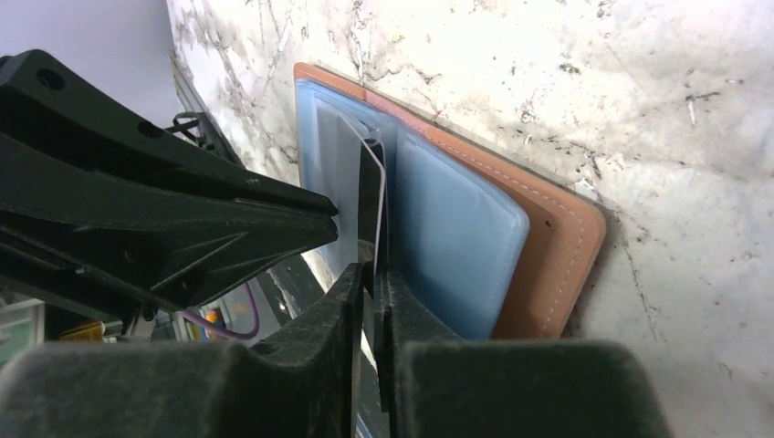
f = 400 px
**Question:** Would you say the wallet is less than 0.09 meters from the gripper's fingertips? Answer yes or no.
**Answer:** yes

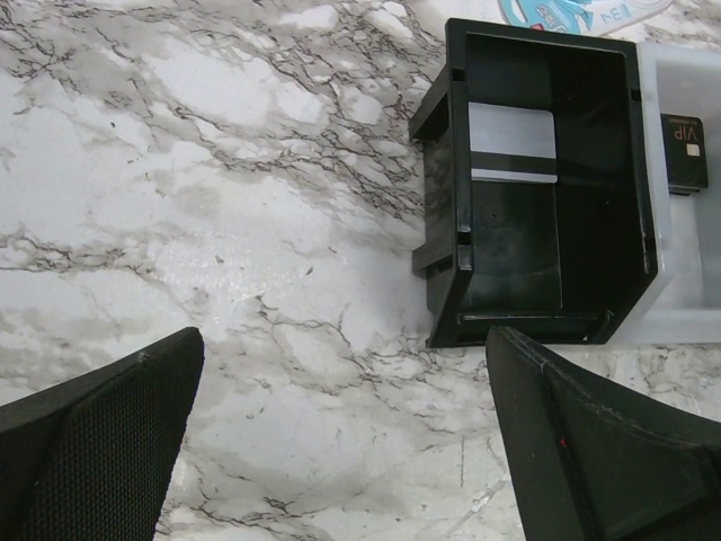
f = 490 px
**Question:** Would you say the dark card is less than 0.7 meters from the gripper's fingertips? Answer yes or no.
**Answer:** yes

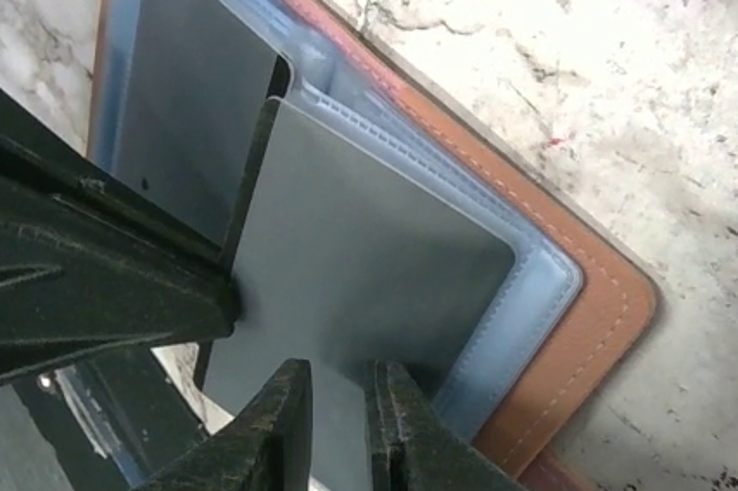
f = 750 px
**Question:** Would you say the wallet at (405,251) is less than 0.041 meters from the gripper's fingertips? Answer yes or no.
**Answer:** yes

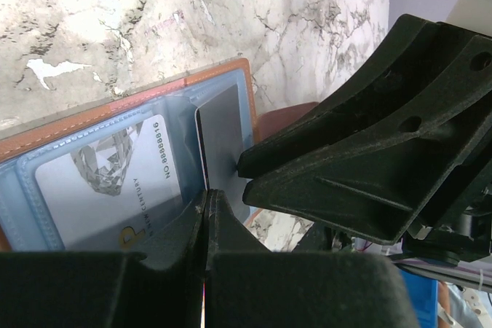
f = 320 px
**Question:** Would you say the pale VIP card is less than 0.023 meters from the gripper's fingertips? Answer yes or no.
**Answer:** no

